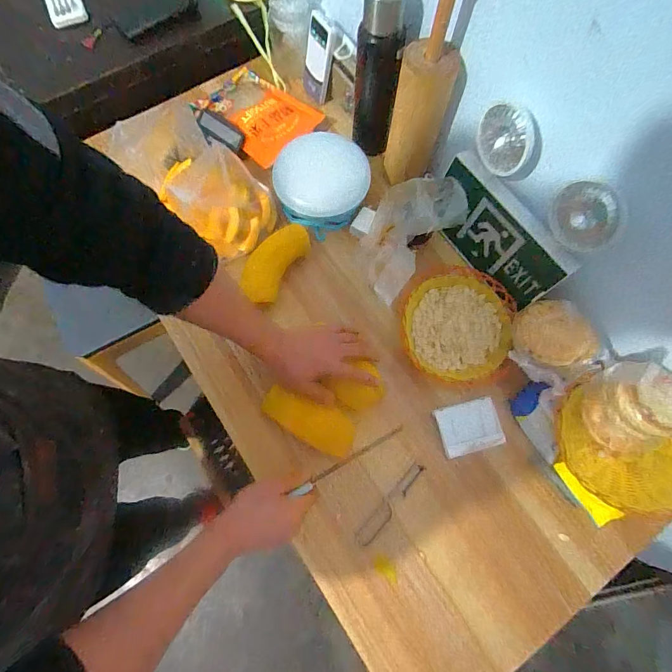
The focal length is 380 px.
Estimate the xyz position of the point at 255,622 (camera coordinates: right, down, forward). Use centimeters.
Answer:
(-25.8, 91.3, 121.3)

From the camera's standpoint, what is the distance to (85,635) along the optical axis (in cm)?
33.5

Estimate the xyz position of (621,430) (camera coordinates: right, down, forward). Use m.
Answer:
(0.409, 0.136, 0.545)

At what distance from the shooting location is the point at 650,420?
50.6 cm

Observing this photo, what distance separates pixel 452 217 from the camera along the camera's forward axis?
1.889 ft

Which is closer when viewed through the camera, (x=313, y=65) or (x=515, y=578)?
(x=515, y=578)

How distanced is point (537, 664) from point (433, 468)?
1147 millimetres

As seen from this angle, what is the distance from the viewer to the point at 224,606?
1226 millimetres

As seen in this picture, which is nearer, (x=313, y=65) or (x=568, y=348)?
(x=568, y=348)

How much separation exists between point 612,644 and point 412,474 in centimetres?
119.5

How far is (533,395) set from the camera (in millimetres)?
620

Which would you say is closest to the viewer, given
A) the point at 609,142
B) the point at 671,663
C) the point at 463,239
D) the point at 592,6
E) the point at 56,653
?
the point at 56,653

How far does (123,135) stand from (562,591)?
929 millimetres

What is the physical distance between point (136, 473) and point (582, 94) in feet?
5.029

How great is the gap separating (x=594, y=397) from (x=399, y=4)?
64.7 centimetres

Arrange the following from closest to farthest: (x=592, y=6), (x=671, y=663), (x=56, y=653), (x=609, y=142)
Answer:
1. (x=56, y=653)
2. (x=592, y=6)
3. (x=609, y=142)
4. (x=671, y=663)

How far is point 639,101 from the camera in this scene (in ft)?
1.602

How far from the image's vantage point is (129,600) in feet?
1.201

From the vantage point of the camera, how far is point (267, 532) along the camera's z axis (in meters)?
0.483

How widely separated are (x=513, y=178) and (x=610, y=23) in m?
0.201

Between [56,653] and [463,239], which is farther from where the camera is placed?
[463,239]

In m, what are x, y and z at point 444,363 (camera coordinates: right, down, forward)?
(0.184, 0.047, 0.646)
